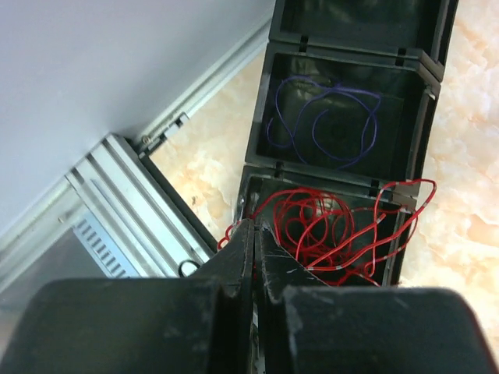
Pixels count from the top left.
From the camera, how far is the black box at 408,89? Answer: roughly 12.4 inches
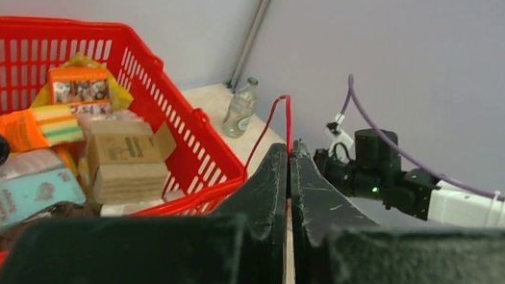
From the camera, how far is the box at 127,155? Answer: roughly 23.2 inches
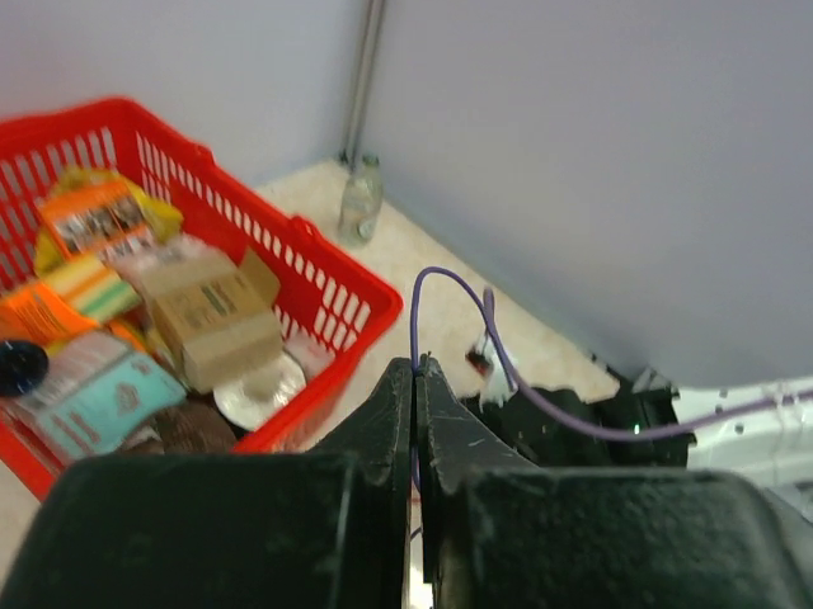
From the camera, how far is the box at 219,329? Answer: roughly 20.2 inches
